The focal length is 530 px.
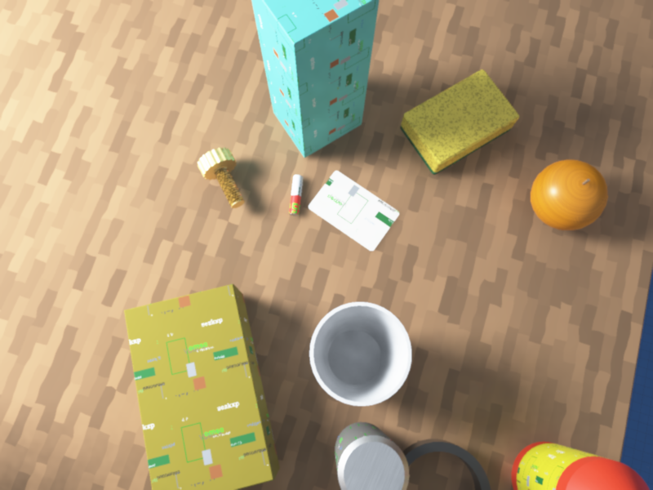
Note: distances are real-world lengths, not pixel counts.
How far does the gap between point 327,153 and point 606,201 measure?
0.953 ft

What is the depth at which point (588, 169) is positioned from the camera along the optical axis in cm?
52.6

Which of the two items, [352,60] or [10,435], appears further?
[10,435]

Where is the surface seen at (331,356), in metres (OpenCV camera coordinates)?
(0.005, 0.113, 0.540)

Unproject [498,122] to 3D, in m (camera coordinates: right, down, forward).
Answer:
(0.185, -0.132, 0.572)

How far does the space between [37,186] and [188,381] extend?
29.2cm

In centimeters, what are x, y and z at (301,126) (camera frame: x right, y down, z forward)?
(-2.4, -11.6, 52.0)

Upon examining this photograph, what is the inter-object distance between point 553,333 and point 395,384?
20.5cm

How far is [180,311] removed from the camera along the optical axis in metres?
0.491

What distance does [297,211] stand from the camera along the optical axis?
1.875 feet

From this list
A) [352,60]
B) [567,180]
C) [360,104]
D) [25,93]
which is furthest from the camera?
[25,93]

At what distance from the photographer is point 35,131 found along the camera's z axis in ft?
1.979

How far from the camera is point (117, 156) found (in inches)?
23.46

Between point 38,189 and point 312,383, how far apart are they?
366 mm

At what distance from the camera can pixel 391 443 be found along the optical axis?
40.0cm

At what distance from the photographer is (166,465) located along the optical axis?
459mm

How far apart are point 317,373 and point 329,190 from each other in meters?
0.219

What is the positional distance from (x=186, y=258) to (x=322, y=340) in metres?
0.182

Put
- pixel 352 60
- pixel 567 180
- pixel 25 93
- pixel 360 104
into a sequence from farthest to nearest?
pixel 25 93
pixel 360 104
pixel 567 180
pixel 352 60

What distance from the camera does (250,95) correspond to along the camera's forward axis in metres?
0.614

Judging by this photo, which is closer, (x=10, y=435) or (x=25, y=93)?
(x=10, y=435)

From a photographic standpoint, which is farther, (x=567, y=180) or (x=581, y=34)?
(x=581, y=34)

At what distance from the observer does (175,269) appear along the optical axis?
1.854 feet
